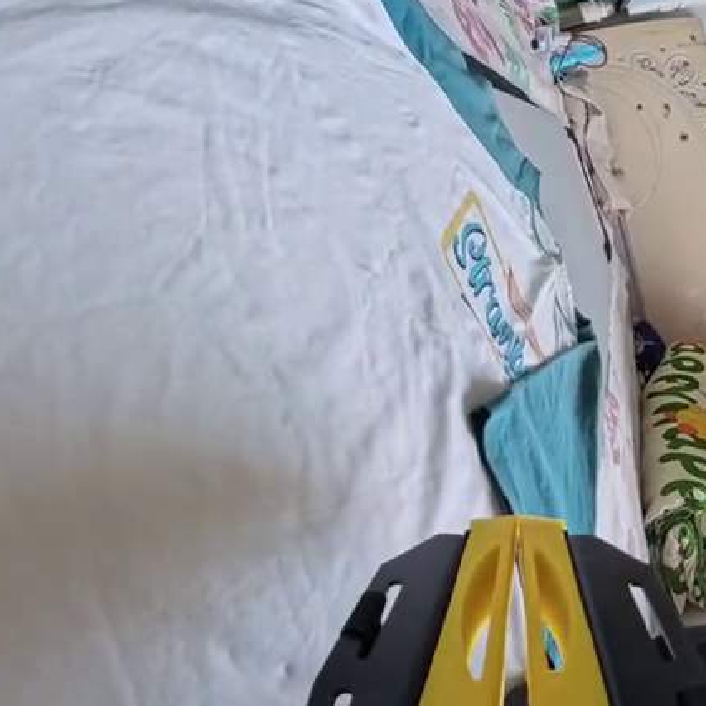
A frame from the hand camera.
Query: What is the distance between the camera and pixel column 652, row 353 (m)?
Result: Roughly 2.44 m.
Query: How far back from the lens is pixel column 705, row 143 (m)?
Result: The camera is 2.27 m from pixel column 705, row 143.
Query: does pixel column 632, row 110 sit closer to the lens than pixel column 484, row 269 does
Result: no
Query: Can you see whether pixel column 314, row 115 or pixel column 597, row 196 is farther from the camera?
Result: I'd go with pixel column 597, row 196.
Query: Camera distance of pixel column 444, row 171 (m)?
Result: Roughly 0.49 m from the viewpoint.
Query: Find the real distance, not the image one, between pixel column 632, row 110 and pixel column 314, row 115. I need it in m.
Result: Somewhere around 2.95 m.
